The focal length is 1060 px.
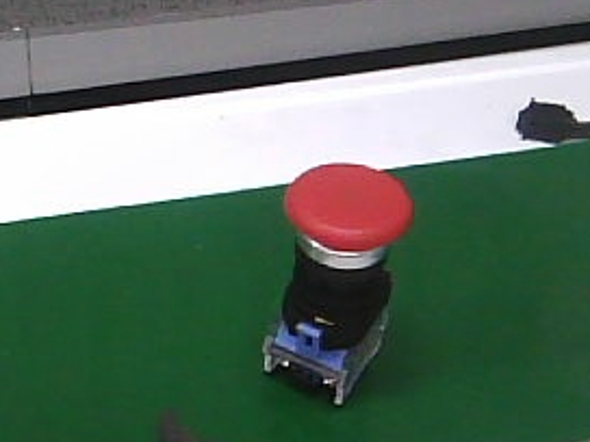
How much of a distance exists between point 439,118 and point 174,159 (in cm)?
15.2

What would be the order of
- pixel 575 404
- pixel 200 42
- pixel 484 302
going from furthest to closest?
pixel 200 42 > pixel 484 302 > pixel 575 404

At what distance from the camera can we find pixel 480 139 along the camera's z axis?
0.60 metres

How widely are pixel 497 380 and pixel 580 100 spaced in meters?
0.30

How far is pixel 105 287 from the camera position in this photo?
1.298 ft

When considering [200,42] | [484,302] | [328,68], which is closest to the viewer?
[484,302]

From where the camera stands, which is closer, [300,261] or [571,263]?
[300,261]

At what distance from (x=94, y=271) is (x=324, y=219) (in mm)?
122

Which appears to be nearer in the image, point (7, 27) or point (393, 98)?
point (7, 27)

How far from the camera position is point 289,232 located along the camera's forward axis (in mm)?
427

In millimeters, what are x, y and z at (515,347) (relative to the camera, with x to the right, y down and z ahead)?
(77, 45, 391)

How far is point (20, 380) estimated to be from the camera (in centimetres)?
35.8

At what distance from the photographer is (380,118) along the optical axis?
611 millimetres

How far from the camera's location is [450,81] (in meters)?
0.65

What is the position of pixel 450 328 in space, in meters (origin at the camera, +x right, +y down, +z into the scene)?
(0.055, 0.039, 0.395)

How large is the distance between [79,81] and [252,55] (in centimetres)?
10.1

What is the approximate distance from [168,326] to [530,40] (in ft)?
1.25

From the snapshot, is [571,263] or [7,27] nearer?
[571,263]

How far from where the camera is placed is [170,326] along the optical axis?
0.38 m

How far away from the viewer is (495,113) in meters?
0.62

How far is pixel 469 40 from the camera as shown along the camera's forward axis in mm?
665

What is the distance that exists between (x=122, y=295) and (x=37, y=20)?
219 mm

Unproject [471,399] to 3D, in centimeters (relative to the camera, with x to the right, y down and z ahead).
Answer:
(5.9, 6.1, 37.1)
